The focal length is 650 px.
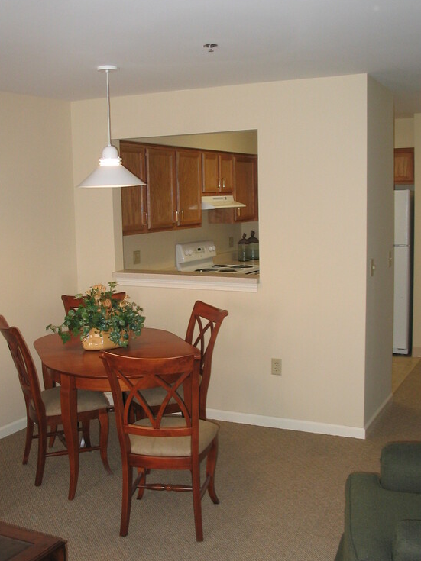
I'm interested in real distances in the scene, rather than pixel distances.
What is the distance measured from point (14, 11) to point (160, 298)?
2.78 meters

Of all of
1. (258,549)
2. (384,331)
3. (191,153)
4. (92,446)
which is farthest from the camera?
(191,153)

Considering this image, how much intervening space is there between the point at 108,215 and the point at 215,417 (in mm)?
1781

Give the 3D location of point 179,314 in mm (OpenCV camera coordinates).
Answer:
(-240, 258, 4972)

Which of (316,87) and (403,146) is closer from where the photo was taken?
(316,87)

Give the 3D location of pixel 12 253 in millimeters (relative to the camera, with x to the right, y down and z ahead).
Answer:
(-1413, -191, 4615)

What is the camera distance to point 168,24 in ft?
9.13

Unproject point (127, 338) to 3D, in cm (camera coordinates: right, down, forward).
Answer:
(-48, 34, 380)

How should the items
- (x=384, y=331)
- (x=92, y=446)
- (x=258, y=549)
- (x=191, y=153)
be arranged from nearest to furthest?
(x=258, y=549) → (x=92, y=446) → (x=384, y=331) → (x=191, y=153)

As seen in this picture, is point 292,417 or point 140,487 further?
point 292,417

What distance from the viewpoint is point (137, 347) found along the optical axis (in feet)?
12.6

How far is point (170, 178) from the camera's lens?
5803mm

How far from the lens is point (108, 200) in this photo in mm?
5107

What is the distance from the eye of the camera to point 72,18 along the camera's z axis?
265 centimetres

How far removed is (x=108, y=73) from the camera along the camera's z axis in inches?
152

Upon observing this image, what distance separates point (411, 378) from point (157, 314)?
245 centimetres

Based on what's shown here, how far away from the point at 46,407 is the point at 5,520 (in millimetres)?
687

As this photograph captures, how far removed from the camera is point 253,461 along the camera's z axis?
4.11 meters

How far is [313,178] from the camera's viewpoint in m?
4.39

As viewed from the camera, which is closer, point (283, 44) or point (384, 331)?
point (283, 44)

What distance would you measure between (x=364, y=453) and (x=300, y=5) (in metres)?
2.80

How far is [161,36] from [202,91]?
1.68 m

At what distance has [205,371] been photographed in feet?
12.0
